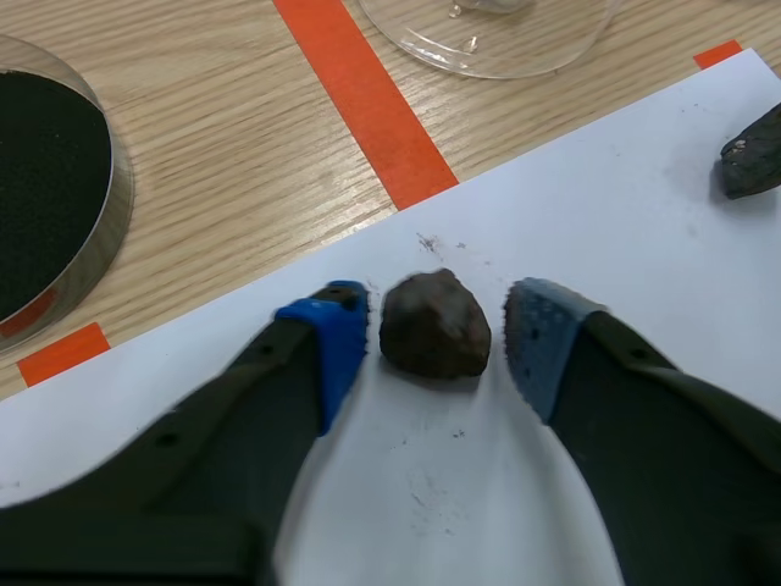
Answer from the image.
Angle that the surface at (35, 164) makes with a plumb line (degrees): 89 degrees
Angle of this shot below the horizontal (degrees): 71 degrees
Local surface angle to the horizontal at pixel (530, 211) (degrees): 0 degrees
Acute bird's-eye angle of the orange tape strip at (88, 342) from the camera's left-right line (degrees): 31 degrees
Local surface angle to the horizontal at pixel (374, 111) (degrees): 0 degrees
